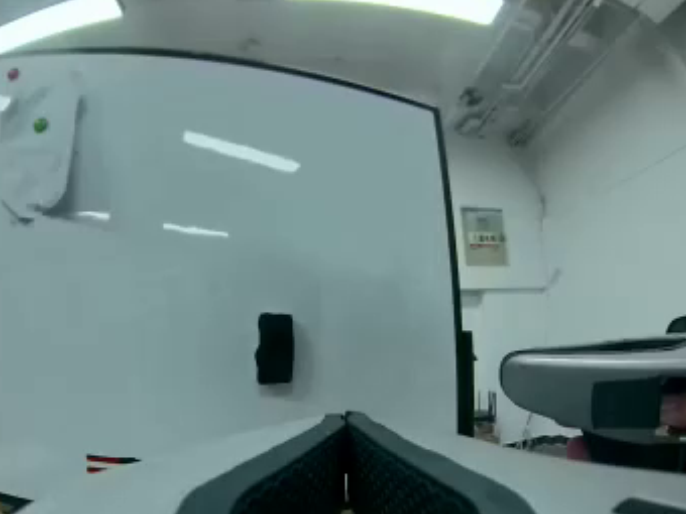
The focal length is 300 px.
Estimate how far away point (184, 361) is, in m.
0.453
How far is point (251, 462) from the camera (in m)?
0.072
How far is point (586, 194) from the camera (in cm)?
222.6
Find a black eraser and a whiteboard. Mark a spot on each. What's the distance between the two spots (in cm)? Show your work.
Black eraser: pixel (273, 347), depth ≈ 47.5 cm
Whiteboard: pixel (184, 273), depth ≈ 48.0 cm
Offset across the image ≈ 19.4 cm
Depth offset = 48.0 - 47.5 = 0.5 cm
Total distance = √(offset across the image² + depth offset²) = √(19.4² + 0.5²) = 19.4 cm
